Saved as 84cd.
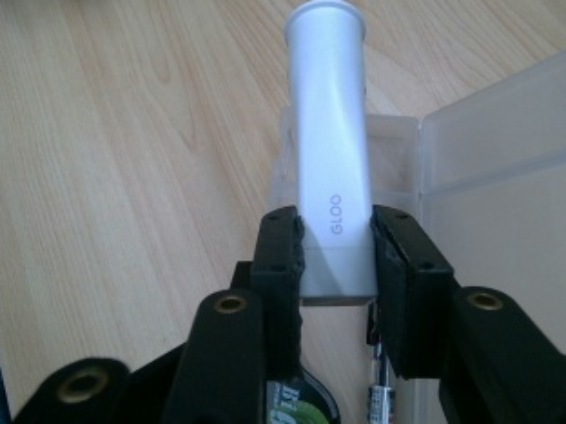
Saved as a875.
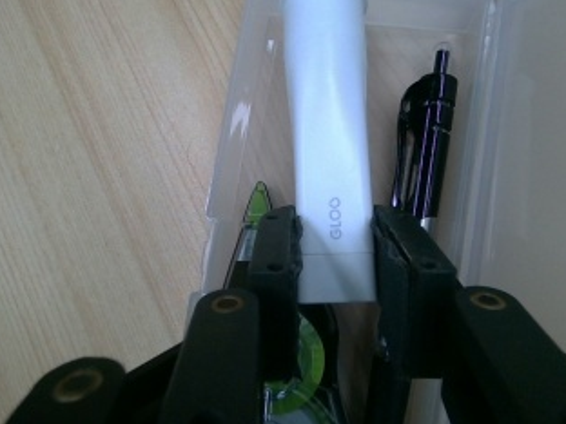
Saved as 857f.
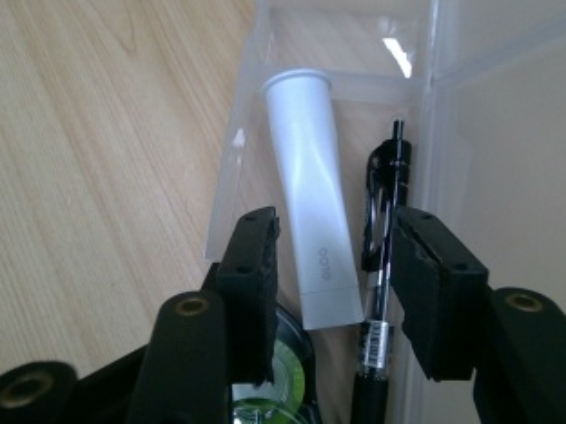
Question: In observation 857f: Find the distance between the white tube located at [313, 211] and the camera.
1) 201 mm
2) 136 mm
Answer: 2

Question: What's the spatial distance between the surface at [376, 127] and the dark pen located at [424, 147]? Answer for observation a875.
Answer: 18 mm

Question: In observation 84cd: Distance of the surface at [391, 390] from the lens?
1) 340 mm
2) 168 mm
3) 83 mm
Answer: 2

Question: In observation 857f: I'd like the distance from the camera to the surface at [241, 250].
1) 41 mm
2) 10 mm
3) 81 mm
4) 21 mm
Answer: 3

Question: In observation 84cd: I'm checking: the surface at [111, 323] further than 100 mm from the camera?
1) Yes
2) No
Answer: 1

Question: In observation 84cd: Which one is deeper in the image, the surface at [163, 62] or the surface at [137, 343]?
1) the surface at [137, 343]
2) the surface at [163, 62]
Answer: 2

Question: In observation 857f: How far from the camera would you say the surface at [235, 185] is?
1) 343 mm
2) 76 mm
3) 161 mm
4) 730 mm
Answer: 3

